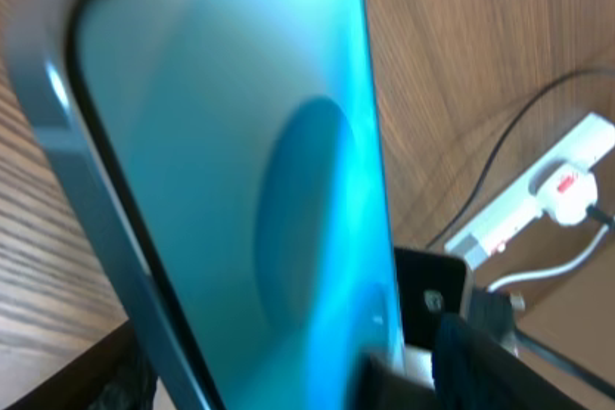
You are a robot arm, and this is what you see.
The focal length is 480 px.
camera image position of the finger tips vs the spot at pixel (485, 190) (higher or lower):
lower
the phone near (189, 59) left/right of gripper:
left
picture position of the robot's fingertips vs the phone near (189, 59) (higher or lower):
lower
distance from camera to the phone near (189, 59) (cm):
6
